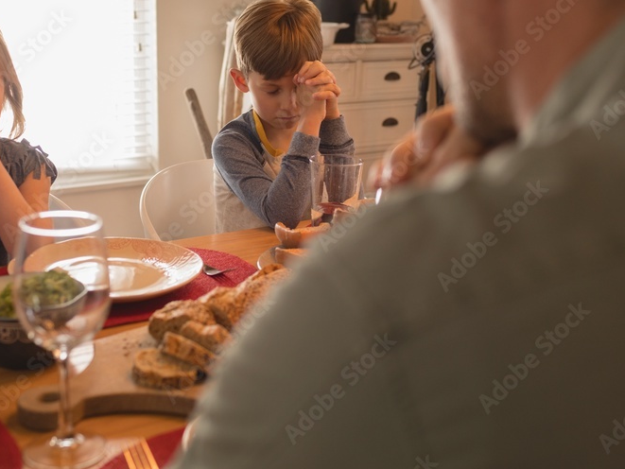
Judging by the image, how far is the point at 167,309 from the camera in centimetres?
110

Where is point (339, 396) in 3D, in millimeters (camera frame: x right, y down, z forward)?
(15, 89, 435)

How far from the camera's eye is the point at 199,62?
3697mm

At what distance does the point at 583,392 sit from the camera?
0.46 meters

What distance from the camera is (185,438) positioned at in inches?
31.9

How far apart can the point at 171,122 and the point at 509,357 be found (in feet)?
11.2

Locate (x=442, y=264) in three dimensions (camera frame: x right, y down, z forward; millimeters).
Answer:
(69, 16, 423)

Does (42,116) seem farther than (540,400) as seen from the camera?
Yes

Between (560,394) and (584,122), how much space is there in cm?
16

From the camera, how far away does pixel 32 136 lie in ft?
10.9

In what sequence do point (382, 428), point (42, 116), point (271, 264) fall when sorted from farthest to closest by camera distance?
point (42, 116) > point (271, 264) > point (382, 428)

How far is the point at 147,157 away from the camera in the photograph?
369cm

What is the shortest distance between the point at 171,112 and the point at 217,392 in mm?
3339

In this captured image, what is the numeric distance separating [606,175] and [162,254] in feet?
3.69

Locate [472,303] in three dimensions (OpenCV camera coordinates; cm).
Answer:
(8, 4, 42)

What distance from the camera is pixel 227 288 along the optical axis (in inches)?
44.8

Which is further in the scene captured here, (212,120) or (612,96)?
(212,120)

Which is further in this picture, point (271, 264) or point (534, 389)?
point (271, 264)

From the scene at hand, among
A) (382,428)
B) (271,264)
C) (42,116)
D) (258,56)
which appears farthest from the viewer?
(42,116)

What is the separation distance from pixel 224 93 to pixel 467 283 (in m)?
2.91

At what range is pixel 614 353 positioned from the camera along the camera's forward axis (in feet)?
1.48

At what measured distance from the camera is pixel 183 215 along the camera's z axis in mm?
2301

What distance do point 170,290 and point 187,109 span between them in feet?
8.39
